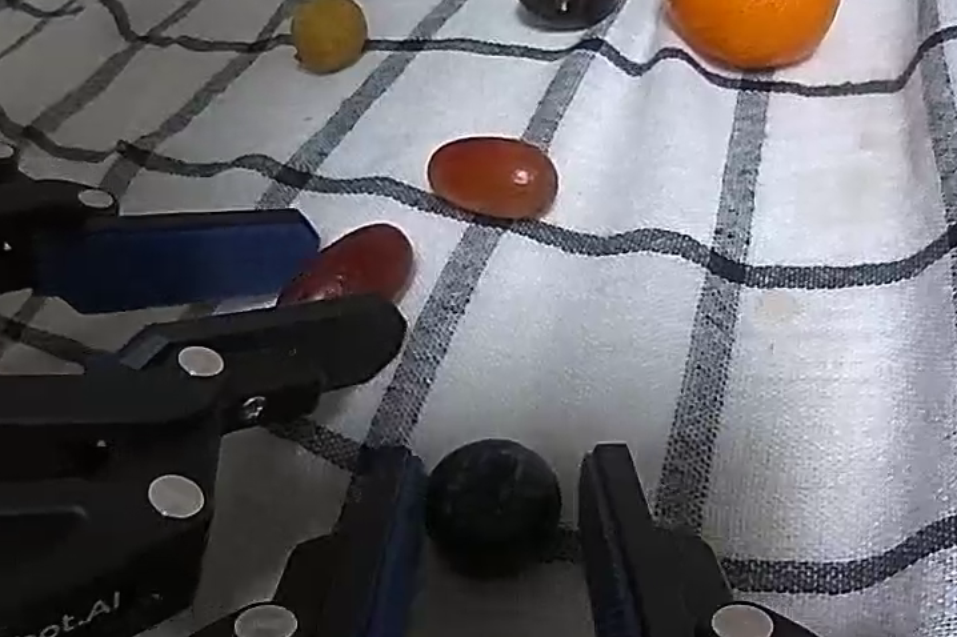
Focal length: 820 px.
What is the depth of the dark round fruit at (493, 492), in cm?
12.7
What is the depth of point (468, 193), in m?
0.176
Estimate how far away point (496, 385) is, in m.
0.149
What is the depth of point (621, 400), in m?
0.142
